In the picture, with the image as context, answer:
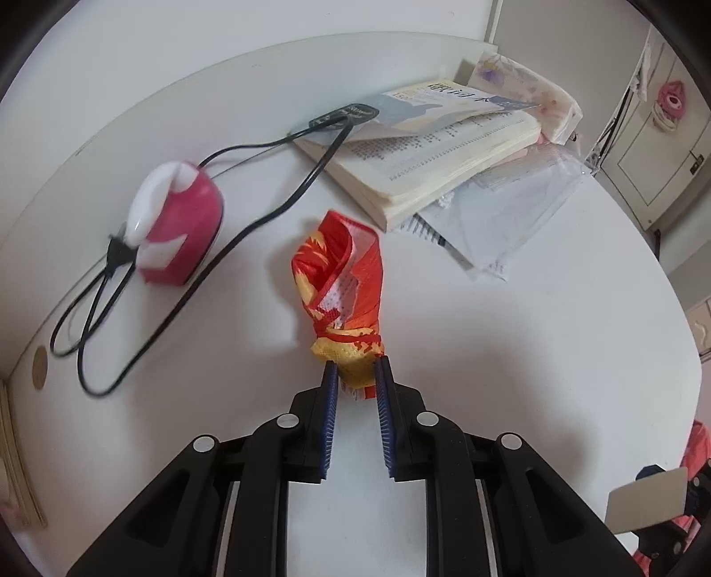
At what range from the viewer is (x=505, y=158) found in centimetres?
18.8

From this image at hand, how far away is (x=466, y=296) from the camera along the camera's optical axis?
161 millimetres

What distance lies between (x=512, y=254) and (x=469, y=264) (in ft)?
0.131

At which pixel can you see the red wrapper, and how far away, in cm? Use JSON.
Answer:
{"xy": [342, 284], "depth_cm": 12.1}

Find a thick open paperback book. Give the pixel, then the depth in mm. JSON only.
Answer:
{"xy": [445, 156], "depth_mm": 165}

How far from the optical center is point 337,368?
0.383 ft

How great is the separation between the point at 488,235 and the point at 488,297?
0.167 ft

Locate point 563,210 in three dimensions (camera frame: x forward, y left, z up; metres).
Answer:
(0.200, -0.208, 0.095)

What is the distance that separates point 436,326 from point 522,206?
147 mm

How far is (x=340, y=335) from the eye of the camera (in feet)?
0.400

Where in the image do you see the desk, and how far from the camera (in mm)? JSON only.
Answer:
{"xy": [533, 355], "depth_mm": 146}

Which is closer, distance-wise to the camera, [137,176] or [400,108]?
[137,176]

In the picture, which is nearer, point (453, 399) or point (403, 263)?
point (453, 399)

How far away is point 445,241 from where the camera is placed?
0.177 meters

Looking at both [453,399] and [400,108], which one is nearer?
[453,399]

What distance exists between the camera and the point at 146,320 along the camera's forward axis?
150 mm

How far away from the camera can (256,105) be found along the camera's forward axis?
168 mm

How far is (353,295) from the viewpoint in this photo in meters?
0.122

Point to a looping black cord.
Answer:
[246, 231]

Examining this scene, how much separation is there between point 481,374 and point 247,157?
25.0 centimetres

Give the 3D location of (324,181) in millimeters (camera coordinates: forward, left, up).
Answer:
(197, 23, 97)
